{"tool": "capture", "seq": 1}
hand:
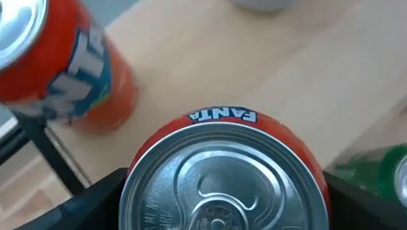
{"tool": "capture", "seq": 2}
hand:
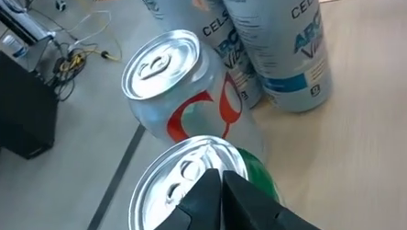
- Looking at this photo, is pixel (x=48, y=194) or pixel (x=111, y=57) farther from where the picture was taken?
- pixel (x=111, y=57)
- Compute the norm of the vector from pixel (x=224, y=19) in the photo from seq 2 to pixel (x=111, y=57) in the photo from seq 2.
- roughly 237.8 cm
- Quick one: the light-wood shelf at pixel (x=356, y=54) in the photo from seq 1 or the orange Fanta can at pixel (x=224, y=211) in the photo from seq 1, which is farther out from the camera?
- the light-wood shelf
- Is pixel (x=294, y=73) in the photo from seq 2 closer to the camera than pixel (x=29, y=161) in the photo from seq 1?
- yes
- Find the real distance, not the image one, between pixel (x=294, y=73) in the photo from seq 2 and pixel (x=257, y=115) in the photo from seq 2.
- roughly 6.7 cm
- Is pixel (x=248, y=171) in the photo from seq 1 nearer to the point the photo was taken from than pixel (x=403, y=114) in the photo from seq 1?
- yes
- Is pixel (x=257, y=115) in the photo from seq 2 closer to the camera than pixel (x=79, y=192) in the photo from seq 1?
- no
